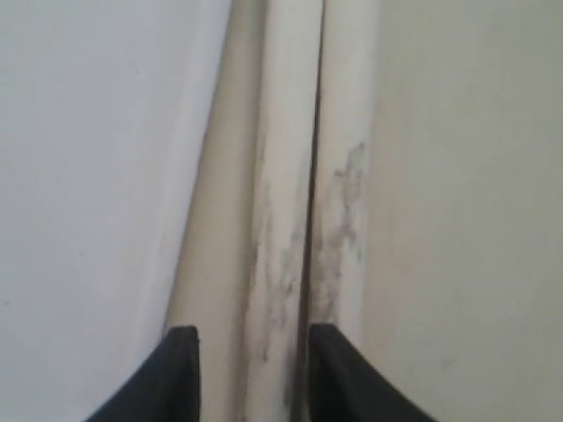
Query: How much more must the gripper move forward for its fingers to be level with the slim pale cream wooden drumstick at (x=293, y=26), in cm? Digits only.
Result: 3.0
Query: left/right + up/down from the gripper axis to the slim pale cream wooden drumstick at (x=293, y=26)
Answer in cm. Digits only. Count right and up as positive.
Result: (0.9, 7.3)
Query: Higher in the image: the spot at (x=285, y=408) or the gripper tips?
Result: the gripper tips
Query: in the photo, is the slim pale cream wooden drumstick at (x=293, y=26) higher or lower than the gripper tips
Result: higher
